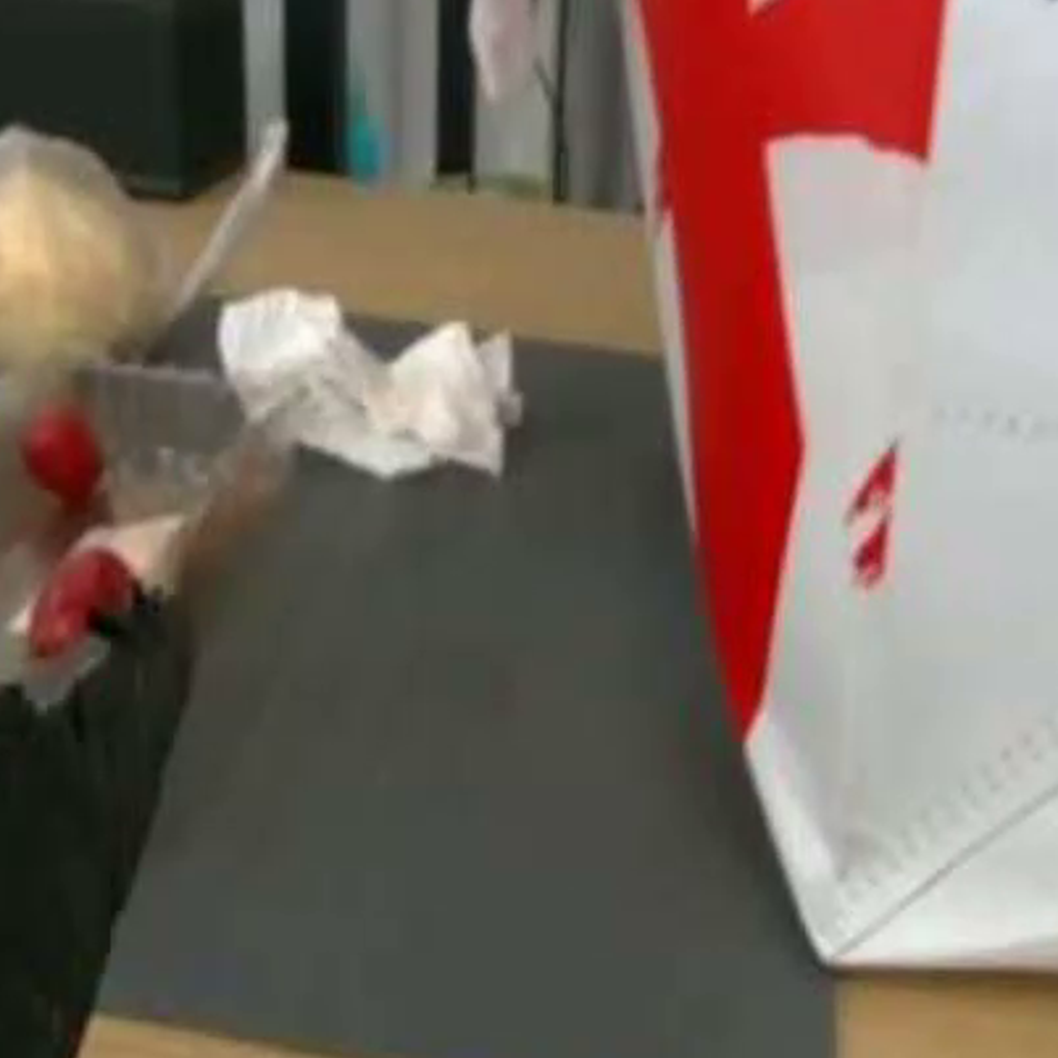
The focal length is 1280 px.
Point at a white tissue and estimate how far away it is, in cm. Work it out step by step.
Pixel: (419, 409)
Edge pixels: (223, 360), (514, 419)
Apparent size = √((514 − 223)² + (419 − 360)²) = 297 px
Real size ≈ 11.5 cm
Depth = focal length × real size ÷ apparent size = 1280 × 11.5 ÷ 297 = 49.6 cm
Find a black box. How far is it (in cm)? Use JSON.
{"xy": [111, 53], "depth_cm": 74.3}
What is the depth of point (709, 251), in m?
0.292
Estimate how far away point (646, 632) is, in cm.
40.1
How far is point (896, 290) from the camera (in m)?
0.249
